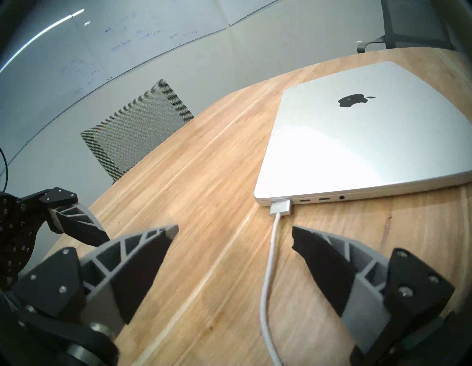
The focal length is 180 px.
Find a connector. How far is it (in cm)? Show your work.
Pixel: (281, 207)
Endpoints: (270, 207), (291, 207)
Size in pixels = 291 − 270 = 21 px
Actual size ≈ 1.7 cm
Depth = focal length × actual size ÷ size in pixels = 180 × 1.7 ÷ 21 = 14.6 cm
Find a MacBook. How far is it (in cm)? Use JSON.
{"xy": [357, 142], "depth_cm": 15.3}
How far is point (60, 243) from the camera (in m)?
0.371
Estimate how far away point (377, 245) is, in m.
0.100
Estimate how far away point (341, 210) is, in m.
0.130
